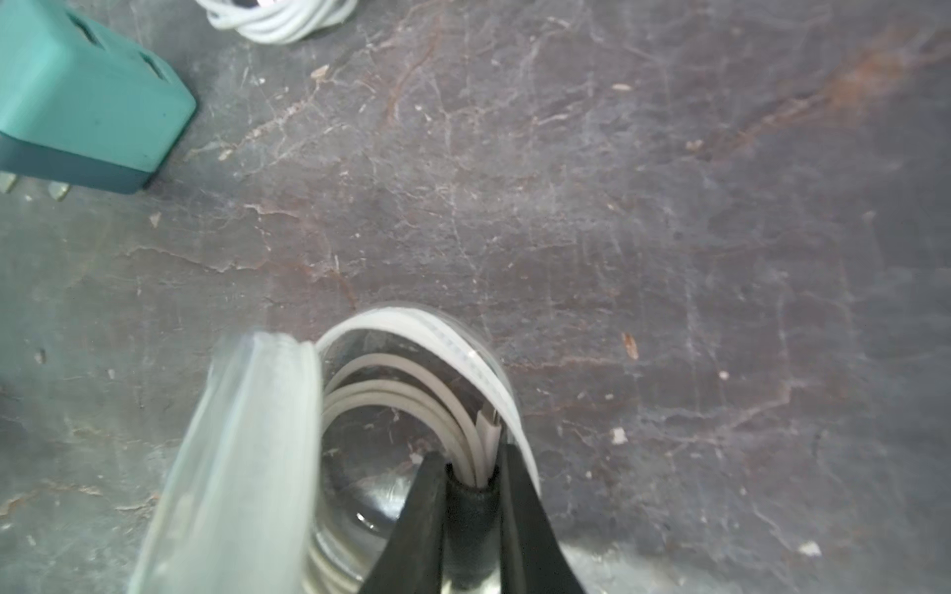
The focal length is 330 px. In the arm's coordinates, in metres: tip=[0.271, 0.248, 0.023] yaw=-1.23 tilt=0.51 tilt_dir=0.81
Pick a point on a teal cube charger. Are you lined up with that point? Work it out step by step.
Teal cube charger: at (97, 106)
Spot straight below the gripper: (469, 477)
Error right in the picture ≈ -0.116 m
Error up in the picture ≈ 0.102 m
Picture right, in the arm's axes = (cos(yaw), sin(yaw)) = (cos(-1.23), sin(-1.23)) = (0.334, -0.942)
Picture up, in the arm's axes = (-sin(yaw), cos(yaw)) = (0.942, 0.334)
Move = error right × picture right + error up × picture up = -0.116 × (0.334, -0.942) + 0.102 × (0.942, 0.334) = (0.057, 0.143) m
New position = tip + move = (0.271, 0.248) + (0.057, 0.143) = (0.328, 0.391) m
Length of the move = √(0.057² + 0.143²) = 0.154 m
Lined up (within 0.02 m)? 0.154 ≥ 0.02, so no
